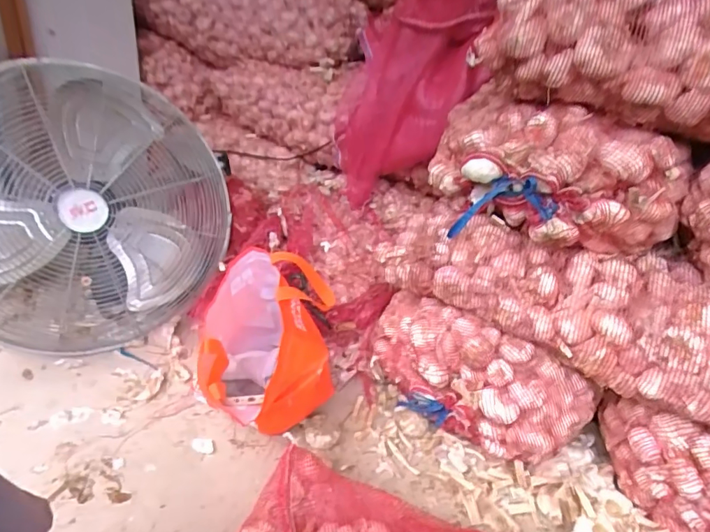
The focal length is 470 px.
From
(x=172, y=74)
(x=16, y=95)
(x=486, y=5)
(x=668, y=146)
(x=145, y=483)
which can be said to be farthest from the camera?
(x=172, y=74)

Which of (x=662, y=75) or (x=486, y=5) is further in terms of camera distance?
(x=486, y=5)

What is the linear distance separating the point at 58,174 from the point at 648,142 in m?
0.96

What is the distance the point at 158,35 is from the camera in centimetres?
125.9

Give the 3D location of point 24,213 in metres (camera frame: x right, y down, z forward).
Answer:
(-0.598, -0.095, 0.846)

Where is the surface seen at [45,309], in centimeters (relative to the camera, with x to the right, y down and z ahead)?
(-67.7, 9.6, 102.4)

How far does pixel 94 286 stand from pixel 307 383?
1.780ft

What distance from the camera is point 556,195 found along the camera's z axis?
25.94 inches

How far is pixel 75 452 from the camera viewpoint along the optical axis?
2.475 feet

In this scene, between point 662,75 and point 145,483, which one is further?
point 145,483

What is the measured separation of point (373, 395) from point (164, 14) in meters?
1.06

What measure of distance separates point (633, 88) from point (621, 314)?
0.976 feet

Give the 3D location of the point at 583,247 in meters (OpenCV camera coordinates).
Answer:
(0.338, -0.027, 0.691)

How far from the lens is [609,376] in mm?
664

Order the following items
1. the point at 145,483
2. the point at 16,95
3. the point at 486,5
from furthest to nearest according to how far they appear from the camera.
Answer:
the point at 486,5 > the point at 16,95 > the point at 145,483

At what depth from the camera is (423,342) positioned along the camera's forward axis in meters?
0.77

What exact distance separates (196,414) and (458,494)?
46.9cm

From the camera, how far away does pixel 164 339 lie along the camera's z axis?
3.176 ft

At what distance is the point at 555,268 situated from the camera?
0.70m

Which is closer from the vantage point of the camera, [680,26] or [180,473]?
[680,26]

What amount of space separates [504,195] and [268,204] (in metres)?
0.60

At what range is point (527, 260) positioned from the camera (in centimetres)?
70.9

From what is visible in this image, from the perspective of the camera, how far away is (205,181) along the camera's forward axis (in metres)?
1.02
